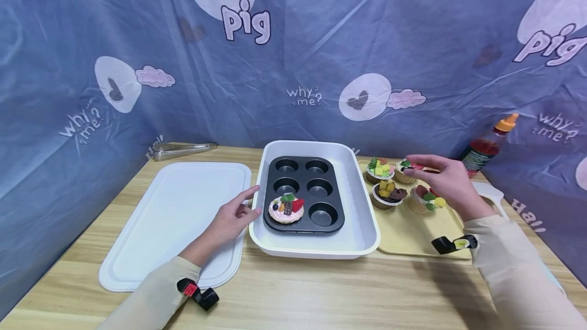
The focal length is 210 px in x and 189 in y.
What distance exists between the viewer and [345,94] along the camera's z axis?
1.653 feet

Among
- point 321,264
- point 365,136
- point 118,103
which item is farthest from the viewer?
point 365,136

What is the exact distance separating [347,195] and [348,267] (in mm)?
194

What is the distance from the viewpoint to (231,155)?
2.139ft

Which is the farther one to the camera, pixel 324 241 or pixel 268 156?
pixel 268 156

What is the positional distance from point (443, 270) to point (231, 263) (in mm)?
416

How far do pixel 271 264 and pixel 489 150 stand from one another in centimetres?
62.2

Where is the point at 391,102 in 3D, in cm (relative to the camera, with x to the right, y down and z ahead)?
(25.7, -17.5, 53.0)

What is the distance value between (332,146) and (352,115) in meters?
0.112

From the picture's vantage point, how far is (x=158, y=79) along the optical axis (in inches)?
20.36

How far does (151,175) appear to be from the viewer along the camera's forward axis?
0.573 meters

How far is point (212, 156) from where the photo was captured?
2.093 feet

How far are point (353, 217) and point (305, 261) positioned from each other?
6.30 inches

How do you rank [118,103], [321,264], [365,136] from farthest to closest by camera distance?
[365,136] → [118,103] → [321,264]

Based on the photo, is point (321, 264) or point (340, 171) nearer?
point (321, 264)

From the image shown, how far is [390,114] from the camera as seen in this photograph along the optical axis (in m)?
0.549

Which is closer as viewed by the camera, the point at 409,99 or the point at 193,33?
the point at 193,33

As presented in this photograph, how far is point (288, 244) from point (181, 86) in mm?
487

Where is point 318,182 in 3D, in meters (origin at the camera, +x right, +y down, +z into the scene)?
(0.076, 0.048, 0.547)

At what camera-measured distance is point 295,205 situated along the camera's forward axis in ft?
1.458

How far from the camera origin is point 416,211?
515 mm

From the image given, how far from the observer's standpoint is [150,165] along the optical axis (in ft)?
1.967

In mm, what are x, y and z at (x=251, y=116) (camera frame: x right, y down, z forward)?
(-104, -151, 590)
